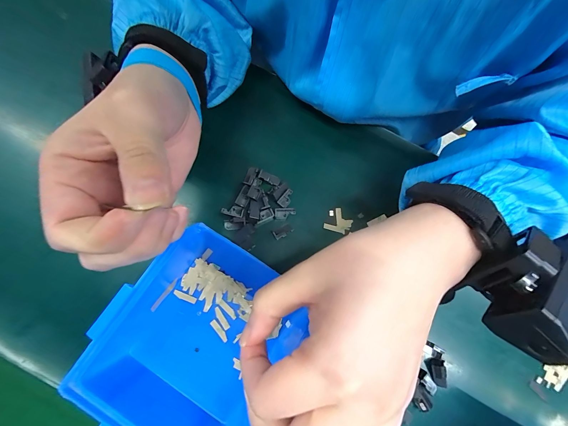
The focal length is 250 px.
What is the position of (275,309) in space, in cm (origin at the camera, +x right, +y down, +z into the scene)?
(-0.5, 5.1, 13.3)

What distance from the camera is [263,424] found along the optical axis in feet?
0.41

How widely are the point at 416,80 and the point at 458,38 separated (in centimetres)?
3.7

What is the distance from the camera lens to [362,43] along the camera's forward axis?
0.656ft

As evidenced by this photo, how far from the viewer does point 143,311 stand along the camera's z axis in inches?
8.60

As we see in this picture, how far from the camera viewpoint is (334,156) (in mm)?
284

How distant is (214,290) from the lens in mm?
232

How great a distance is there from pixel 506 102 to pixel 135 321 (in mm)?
358

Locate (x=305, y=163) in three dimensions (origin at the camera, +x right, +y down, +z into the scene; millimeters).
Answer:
(24, -55, 281)

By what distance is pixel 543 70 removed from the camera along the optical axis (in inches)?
6.86

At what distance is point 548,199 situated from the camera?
0.15m

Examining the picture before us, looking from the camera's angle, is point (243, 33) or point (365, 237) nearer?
point (365, 237)

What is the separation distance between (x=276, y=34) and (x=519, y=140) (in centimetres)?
20.2

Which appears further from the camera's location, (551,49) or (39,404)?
(39,404)

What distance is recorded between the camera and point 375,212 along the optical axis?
26.1 cm

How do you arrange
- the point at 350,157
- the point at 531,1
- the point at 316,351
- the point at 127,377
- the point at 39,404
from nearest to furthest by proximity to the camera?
the point at 316,351 → the point at 531,1 → the point at 127,377 → the point at 350,157 → the point at 39,404

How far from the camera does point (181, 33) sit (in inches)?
7.43

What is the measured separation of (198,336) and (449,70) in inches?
11.85

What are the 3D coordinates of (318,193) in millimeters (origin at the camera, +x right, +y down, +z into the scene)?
(38, -21, 272)

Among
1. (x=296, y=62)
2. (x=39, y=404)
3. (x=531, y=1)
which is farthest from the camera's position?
(x=39, y=404)

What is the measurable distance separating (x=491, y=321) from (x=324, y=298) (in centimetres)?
9.1

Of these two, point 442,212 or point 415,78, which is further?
point 415,78

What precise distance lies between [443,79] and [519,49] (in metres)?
0.04
